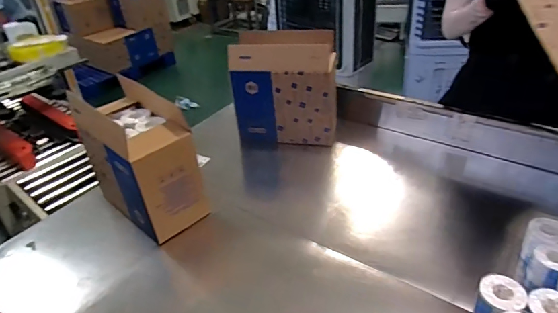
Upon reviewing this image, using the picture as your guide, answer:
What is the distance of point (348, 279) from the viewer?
3.946ft

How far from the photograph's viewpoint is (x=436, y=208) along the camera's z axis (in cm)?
180.0

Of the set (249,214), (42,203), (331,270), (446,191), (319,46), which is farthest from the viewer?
(42,203)

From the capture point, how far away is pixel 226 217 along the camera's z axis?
1410mm

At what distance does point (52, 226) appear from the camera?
1.482 meters

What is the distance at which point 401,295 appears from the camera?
1160 millimetres

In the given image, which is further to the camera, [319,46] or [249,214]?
[319,46]

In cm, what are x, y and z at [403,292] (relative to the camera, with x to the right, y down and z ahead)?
(34.8, 38.2, 116.2)

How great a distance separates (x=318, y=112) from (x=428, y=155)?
517mm

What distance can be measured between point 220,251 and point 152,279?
222mm

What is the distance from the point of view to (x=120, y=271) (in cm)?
131.7

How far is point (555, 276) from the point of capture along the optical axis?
992 mm

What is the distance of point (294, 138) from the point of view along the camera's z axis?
1.805 metres

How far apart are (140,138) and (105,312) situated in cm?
51.4

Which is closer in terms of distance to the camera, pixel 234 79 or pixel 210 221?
pixel 210 221

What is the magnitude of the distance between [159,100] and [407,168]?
110.1cm

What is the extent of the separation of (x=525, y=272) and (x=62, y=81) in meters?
2.547

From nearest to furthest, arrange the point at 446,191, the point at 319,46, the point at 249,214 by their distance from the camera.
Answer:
the point at 249,214 < the point at 319,46 < the point at 446,191

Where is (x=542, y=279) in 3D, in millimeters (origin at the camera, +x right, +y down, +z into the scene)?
(667, 311, 1049)

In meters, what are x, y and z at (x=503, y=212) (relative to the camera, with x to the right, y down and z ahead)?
(0.924, 0.231, 1.701)

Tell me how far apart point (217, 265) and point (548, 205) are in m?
1.533

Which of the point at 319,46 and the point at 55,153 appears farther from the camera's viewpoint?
the point at 55,153

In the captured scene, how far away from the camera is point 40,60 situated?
2.302 meters
